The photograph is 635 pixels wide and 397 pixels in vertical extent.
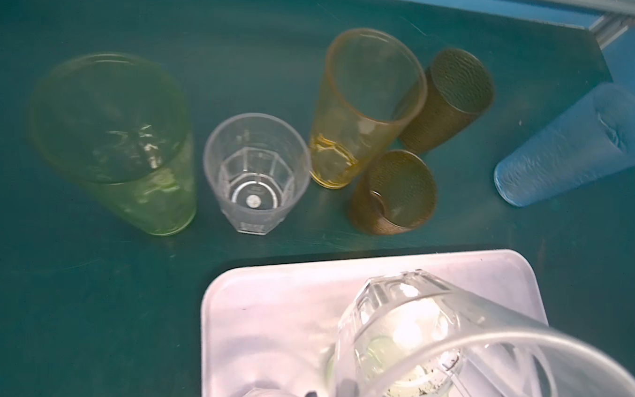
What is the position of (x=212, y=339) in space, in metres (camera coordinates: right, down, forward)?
(-0.093, 0.119, 0.280)

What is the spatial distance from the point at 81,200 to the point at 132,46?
0.166m

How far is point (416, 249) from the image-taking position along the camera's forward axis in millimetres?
355

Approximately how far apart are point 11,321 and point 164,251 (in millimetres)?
118

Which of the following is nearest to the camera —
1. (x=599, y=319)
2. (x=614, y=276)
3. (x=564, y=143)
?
(x=564, y=143)

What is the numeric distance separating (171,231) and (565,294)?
1.538 feet

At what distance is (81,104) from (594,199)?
0.612 m

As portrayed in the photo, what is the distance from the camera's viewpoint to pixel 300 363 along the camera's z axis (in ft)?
0.953

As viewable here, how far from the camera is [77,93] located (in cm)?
19.1

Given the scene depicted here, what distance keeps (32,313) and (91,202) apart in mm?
93

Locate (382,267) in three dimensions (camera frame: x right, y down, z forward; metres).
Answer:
(0.072, 0.071, 0.336)

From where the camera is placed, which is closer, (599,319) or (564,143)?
(564,143)

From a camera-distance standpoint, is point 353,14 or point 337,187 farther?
point 353,14

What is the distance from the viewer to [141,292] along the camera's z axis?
282 millimetres

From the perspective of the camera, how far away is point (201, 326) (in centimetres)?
27.8

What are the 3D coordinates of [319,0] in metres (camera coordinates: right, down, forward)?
(0.003, -0.251, 0.437)

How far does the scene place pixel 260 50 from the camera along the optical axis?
15.35 inches

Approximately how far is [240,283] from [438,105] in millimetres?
253

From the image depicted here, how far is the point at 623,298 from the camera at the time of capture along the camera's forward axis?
406mm

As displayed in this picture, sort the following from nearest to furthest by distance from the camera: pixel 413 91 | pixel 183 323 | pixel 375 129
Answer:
pixel 375 129 < pixel 413 91 < pixel 183 323

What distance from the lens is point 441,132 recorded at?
0.335 meters

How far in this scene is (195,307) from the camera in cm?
28.7
